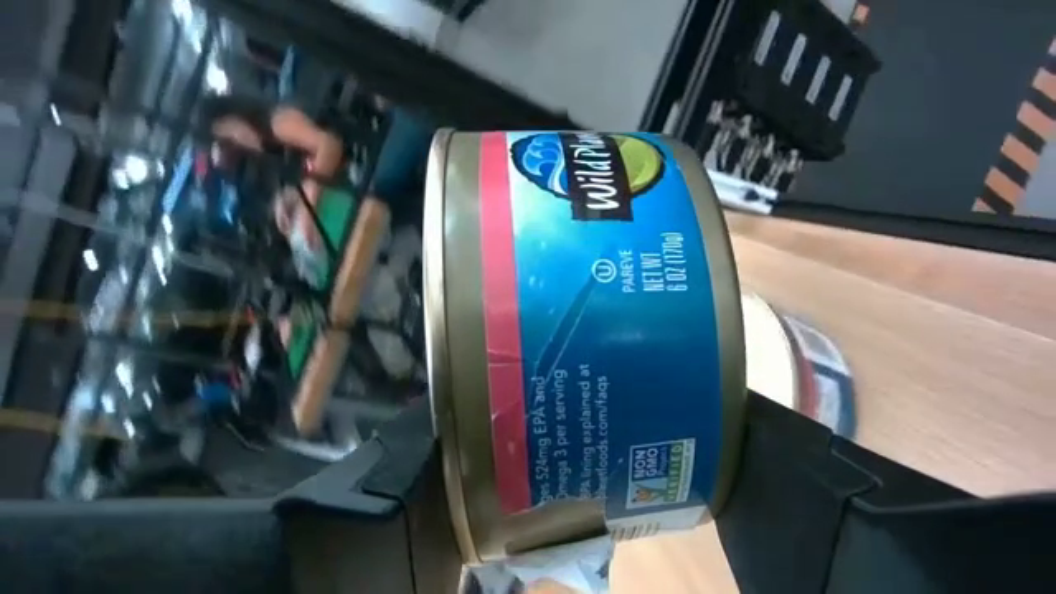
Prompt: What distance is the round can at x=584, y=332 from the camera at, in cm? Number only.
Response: 7.5

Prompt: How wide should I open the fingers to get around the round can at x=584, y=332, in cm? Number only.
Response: 4.6

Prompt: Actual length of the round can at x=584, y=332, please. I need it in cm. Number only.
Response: 6.7

